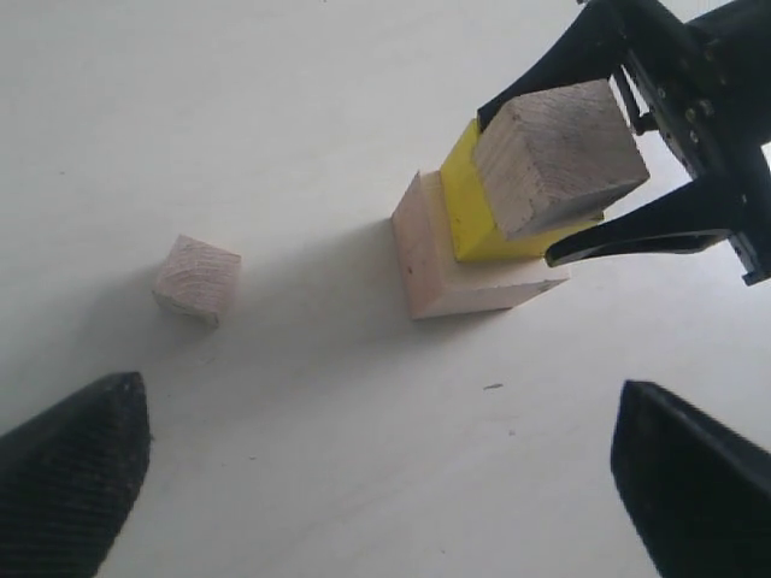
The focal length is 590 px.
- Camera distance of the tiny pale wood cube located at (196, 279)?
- approx. 34.6 cm
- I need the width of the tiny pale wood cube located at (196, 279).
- approx. 4.3 cm
